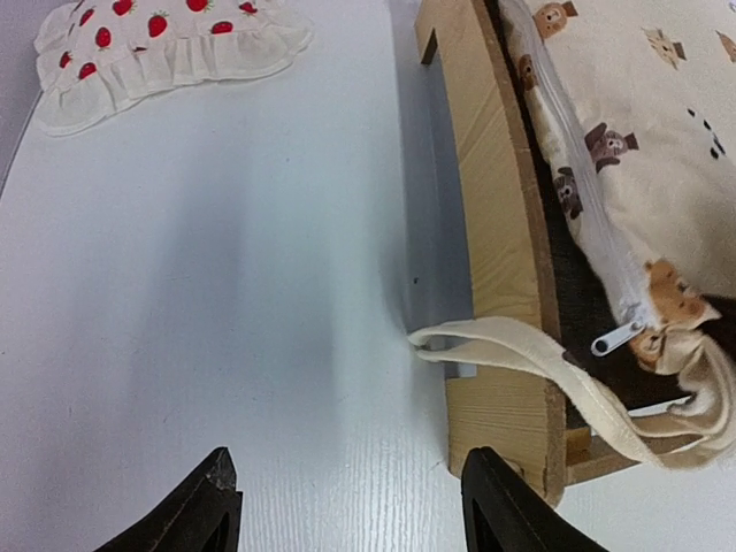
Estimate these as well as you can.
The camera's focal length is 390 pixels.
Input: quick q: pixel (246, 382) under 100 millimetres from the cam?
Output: No.
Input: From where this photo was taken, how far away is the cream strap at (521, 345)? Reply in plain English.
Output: The cream strap at (521, 345) sits 136 millimetres from the camera.
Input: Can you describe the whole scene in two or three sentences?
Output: A pale wooden frame lies on a plain white surface, with a cream animal-print fabric item that has a zipper resting in or on it and a cream strap hanging over the frame's edge. At the top left is a white cloth with red strawberries and a ruffled edge. Two black gripper fingers reach in from the bottom.
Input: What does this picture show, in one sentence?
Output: A gripper's two black fingers point at a white surface holding a wooden frame, a zipped cream fabric item with an animal print, and a ruffled strawberry-print cloth.
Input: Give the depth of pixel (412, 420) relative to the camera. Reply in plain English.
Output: Looking through the camera, pixel (412, 420) is about 227 millimetres away.
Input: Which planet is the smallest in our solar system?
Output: Mercury is the smallest planet in our solar system.
